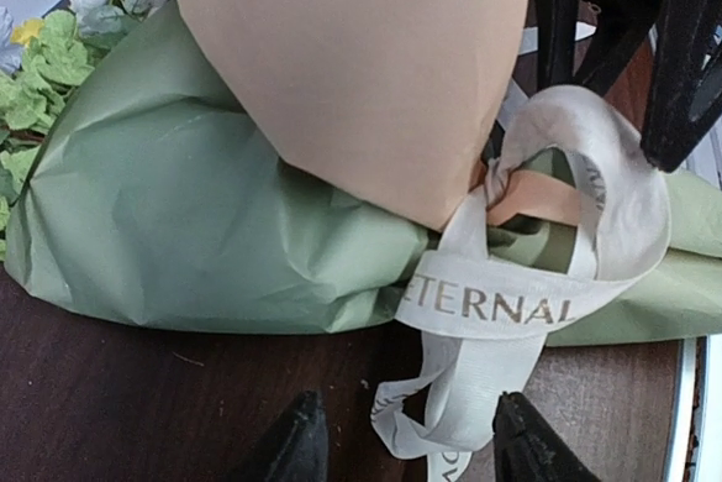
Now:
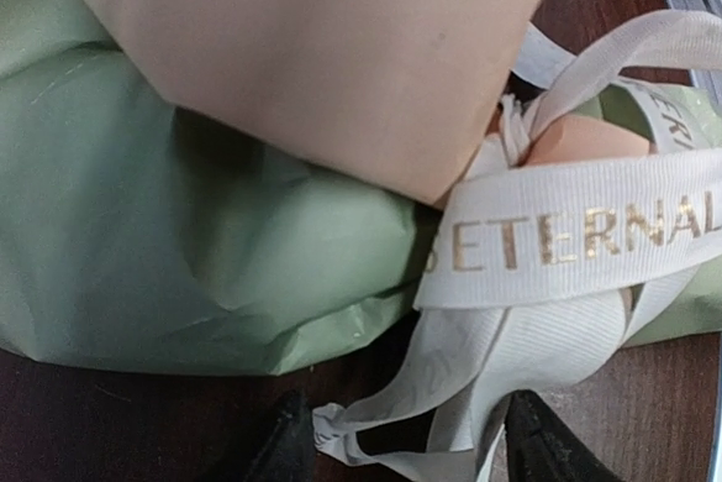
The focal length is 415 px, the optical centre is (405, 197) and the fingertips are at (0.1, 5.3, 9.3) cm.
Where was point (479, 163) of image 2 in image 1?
[461, 210]
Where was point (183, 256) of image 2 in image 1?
[280, 245]
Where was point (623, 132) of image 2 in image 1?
[561, 186]
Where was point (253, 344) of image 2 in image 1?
[319, 303]
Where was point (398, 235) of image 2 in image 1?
[415, 243]
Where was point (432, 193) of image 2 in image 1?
[435, 224]
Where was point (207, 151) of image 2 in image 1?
[298, 183]
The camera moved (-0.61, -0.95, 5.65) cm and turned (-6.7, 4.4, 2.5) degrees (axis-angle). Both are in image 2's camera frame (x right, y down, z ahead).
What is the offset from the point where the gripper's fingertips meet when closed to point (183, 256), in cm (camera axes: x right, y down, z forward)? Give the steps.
In image 1: (280, 245)
Lens distortion: too large to triangulate
Depth ≈ 7.8 cm
Right of the camera ≈ -4.6 cm
Down from the camera ≈ 1.2 cm
From the fingertips = (right, down, depth) − fingertips = (-4.6, 1.2, 7.8) − (0.1, 5.3, 9.3) = (-4.7, -4.1, -1.5) cm
Would closing now pinch that exact spot? no
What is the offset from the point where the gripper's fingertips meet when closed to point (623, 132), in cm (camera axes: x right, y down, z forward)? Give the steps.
In image 1: (561, 186)
Lens distortion: too large to triangulate
Depth ≈ 8.3 cm
Right of the camera ≈ 4.9 cm
Down from the camera ≈ -1.5 cm
From the fingertips = (right, down, depth) − fingertips = (4.9, -1.5, 8.3) − (0.1, 5.3, 9.3) = (4.8, -6.8, -1.0) cm
Would closing now pinch that exact spot? no
